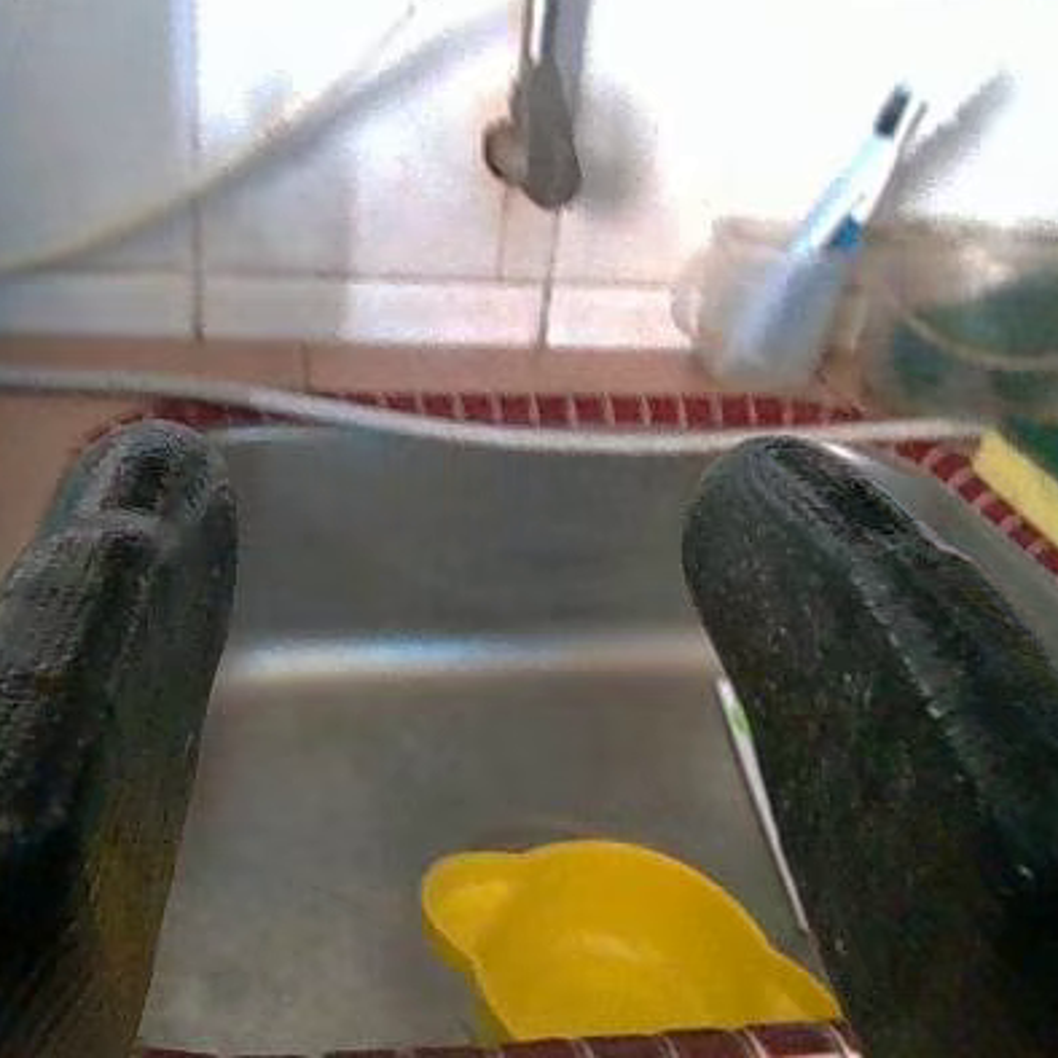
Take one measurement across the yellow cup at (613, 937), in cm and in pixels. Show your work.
Actual size ≈ 11.6 cm
Endpoints: (435, 949), (762, 928)
Size in pixels = √((762 − 435)² + (949 − 928)²) = 328 px
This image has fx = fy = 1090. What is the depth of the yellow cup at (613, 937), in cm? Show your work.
Distance from the camera = focal length × actual size ÷ size in pixels = 1090 × 11.6 ÷ 328 = 38.5 cm
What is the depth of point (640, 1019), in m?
0.384
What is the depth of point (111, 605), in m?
0.070
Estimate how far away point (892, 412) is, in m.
0.535
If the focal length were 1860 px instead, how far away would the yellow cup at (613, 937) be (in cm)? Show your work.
Distance from the camera = focal length × actual size ÷ size in pixels = 1860 × 11.6 ÷ 328 = 65.8 cm
